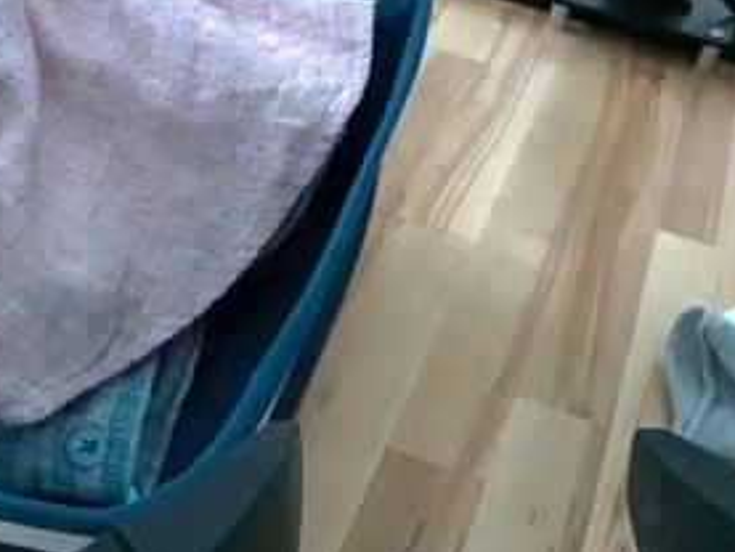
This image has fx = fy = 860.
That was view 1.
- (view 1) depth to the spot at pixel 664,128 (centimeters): 54
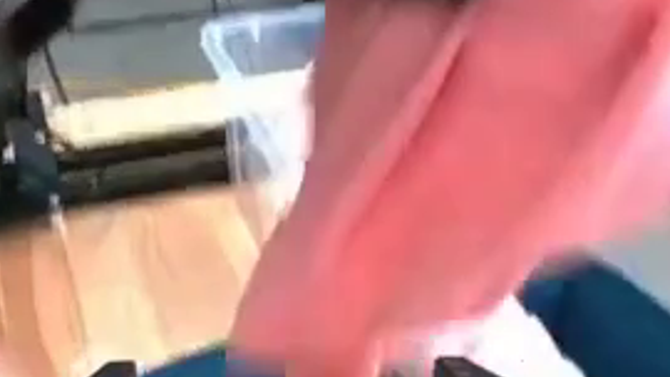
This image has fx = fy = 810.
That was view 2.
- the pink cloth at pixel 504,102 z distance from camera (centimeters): 22
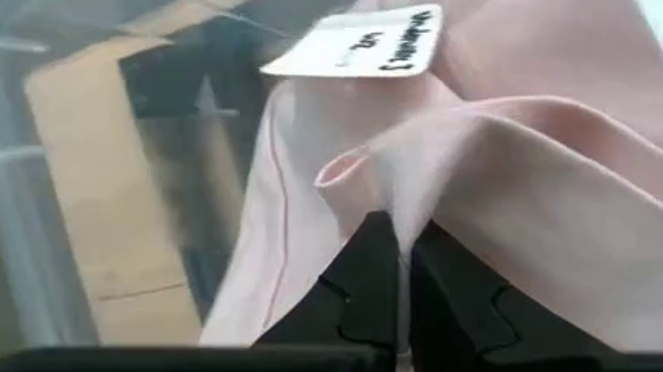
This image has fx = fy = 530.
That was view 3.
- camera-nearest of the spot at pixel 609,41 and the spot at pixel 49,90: spot at pixel 609,41
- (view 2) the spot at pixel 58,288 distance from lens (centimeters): 60
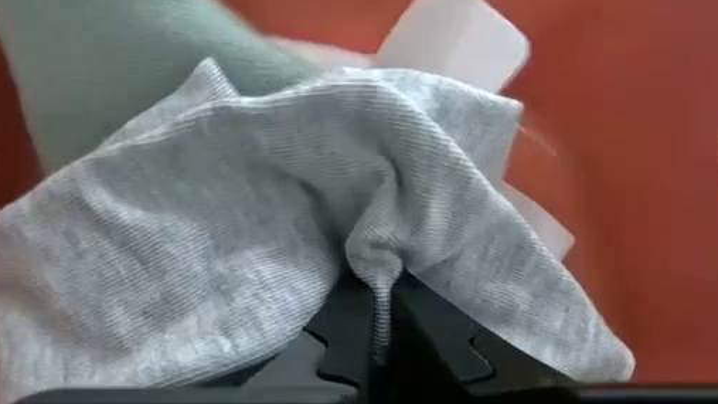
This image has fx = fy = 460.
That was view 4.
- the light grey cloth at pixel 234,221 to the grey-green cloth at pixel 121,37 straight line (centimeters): 5
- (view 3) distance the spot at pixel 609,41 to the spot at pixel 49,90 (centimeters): 35
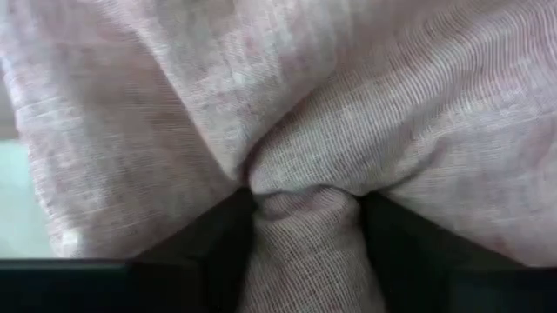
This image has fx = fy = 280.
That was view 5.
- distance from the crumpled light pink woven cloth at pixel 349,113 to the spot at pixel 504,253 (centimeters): 6
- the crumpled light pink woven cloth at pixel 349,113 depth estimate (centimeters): 8
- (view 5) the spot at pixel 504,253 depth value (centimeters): 9
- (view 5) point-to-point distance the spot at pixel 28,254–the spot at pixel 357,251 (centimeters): 13
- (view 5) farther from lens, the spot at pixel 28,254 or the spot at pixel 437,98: spot at pixel 28,254
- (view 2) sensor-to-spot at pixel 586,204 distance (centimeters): 21
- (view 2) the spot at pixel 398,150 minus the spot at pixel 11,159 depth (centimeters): -43
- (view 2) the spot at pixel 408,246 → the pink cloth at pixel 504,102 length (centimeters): 5
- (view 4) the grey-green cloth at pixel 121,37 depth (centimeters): 10
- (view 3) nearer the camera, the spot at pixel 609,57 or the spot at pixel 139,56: spot at pixel 609,57
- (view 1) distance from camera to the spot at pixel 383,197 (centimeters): 47
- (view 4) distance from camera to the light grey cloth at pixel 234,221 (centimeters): 9
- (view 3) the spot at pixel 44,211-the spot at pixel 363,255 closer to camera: spot at pixel 363,255
